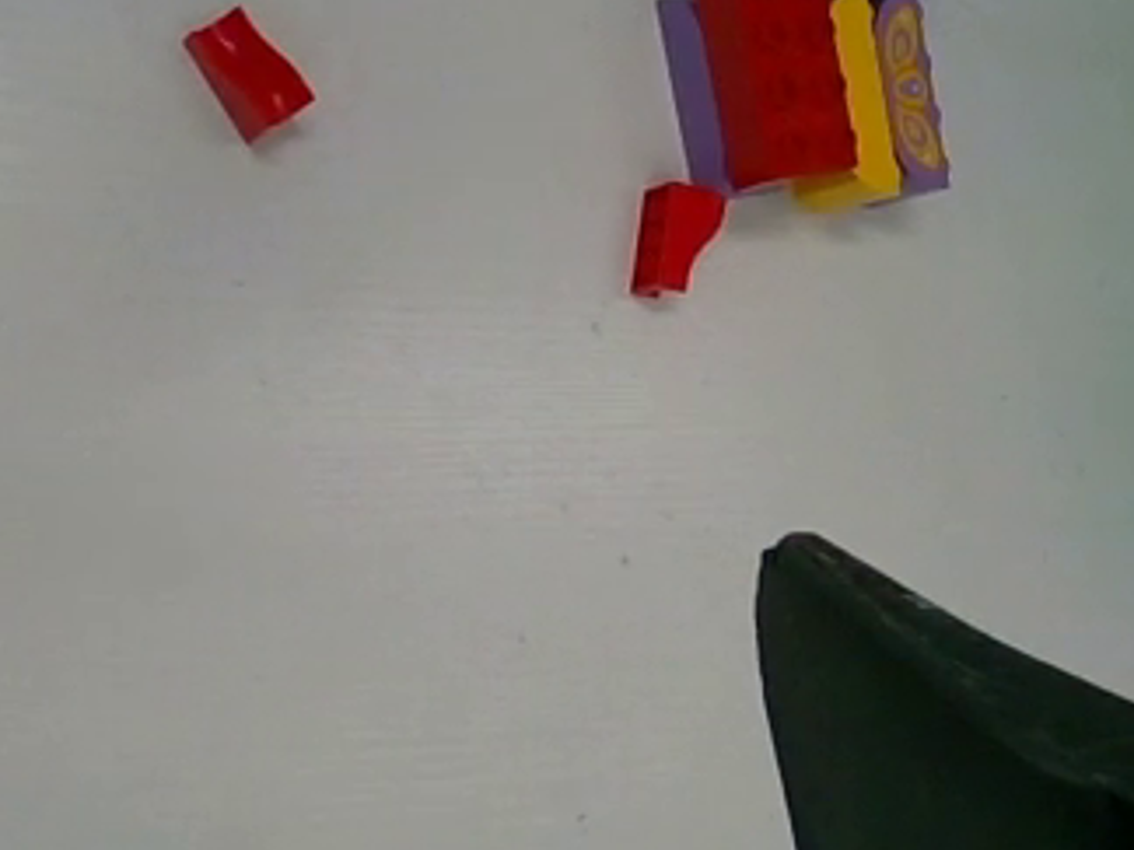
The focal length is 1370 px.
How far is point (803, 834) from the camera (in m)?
0.133
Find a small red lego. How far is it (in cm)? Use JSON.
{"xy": [260, 92], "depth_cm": 34.6}
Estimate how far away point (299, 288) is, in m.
0.361
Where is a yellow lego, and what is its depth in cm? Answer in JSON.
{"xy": [876, 180], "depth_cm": 39.8}
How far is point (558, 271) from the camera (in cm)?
39.1
